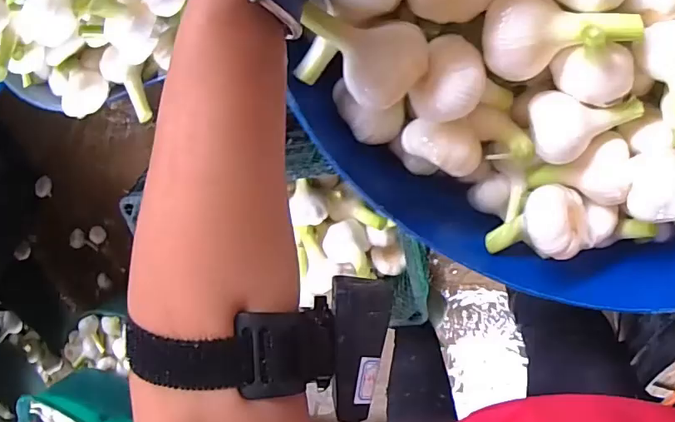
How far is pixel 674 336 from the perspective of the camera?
1.520 feet

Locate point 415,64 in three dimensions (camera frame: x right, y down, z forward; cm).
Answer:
(4.2, -8.6, 29.0)

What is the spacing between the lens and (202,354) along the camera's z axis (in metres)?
0.199

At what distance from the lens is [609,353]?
0.447 metres

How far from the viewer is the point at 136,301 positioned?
209 mm

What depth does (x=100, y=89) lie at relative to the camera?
0.523 metres

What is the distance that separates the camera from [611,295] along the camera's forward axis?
0.362m

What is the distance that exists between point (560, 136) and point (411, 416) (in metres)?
0.526

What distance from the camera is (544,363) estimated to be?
508 millimetres

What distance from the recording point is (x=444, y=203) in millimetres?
394

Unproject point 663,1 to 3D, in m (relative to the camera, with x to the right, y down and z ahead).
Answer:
(0.203, -0.149, 0.269)

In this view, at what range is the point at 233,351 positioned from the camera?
20.3cm

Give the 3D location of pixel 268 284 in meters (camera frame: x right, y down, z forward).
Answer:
(-0.030, 0.030, 0.218)
